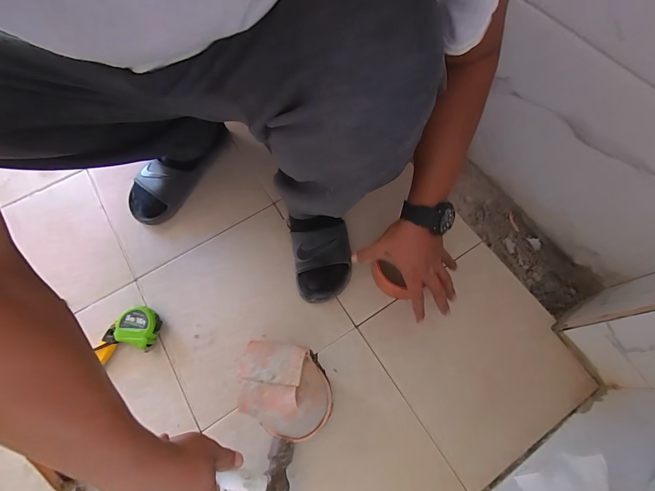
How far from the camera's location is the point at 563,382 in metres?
0.507

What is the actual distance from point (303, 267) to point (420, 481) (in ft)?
1.226

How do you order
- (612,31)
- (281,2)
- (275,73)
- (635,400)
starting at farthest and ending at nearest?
(635,400), (612,31), (275,73), (281,2)

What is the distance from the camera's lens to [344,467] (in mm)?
487

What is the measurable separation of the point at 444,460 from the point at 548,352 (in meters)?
0.241

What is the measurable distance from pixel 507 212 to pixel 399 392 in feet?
1.376

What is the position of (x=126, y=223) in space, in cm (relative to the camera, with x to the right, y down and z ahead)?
(-39.7, -4.3, 63.3)

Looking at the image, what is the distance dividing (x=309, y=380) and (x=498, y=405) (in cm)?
31.0

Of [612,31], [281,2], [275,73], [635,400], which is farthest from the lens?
[635,400]

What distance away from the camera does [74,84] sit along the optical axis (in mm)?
371

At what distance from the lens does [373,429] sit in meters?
0.508

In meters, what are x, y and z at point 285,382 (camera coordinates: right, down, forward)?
(-0.055, 0.179, 0.419)

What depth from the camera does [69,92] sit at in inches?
14.96

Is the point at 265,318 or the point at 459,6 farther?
the point at 265,318

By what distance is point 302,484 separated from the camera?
47.7cm

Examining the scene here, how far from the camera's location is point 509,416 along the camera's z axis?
1.629 feet

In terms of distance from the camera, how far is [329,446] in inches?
19.60

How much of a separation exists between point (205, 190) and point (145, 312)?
0.278m

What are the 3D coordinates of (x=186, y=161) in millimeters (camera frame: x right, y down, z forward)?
(-280, -166, 637)

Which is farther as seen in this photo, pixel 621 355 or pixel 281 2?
pixel 621 355

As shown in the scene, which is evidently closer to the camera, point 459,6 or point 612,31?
point 459,6

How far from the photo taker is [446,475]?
18.89 inches

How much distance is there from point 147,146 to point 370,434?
59.9 centimetres
